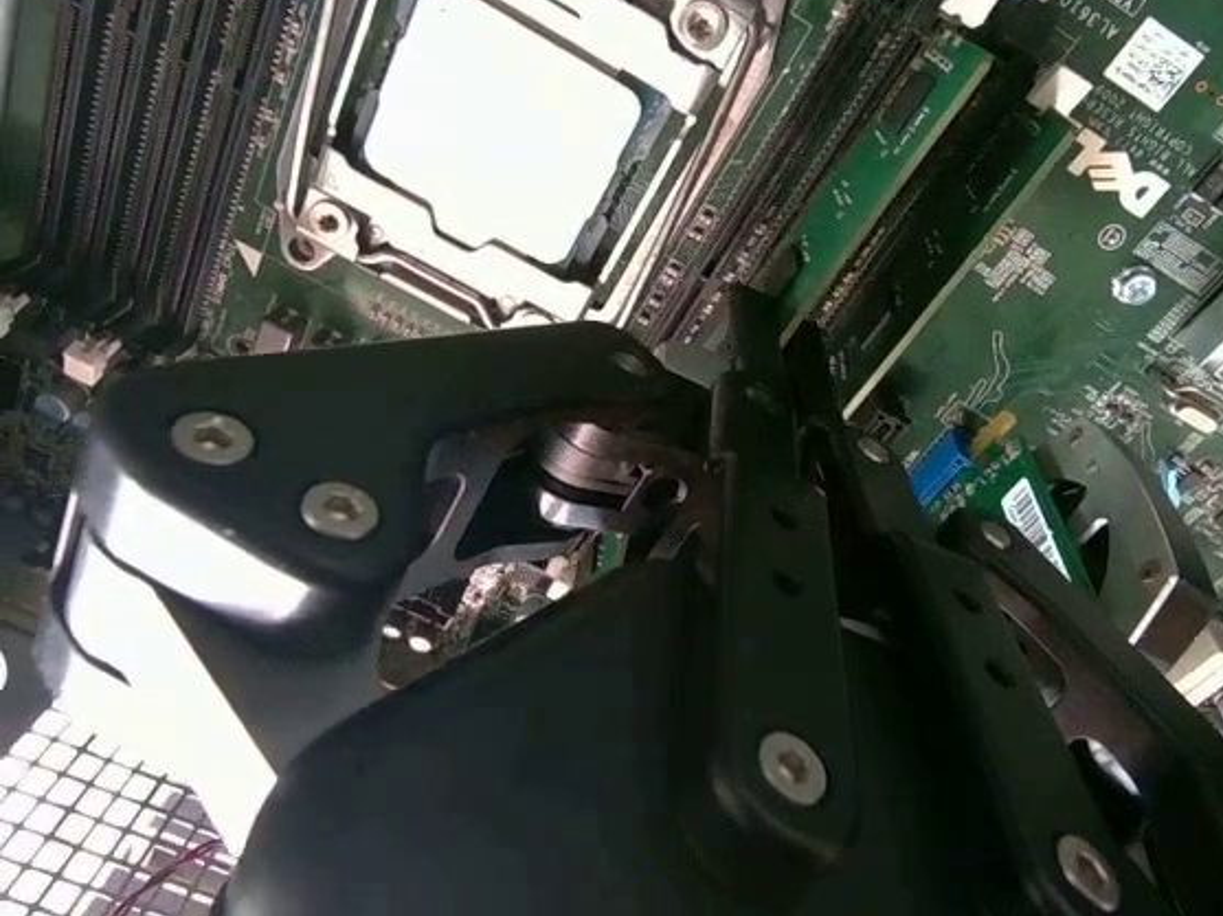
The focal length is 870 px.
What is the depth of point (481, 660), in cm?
7.2
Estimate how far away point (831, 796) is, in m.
0.064
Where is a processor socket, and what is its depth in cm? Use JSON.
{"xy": [550, 77], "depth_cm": 15.4}
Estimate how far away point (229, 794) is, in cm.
6.9
